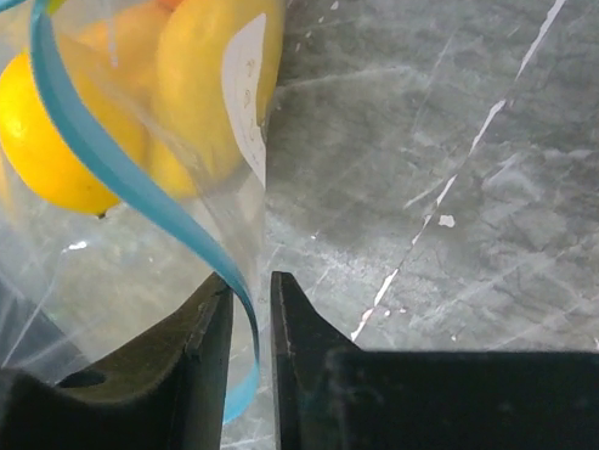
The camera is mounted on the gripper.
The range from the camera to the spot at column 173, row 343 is 89 millimetres.
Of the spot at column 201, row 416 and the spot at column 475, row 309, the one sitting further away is the spot at column 475, row 309.
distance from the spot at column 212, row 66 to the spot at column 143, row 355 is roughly 191 millimetres
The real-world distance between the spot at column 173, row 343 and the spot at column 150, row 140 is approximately 181 millimetres.
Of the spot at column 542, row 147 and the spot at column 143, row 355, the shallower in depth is the spot at column 143, row 355.
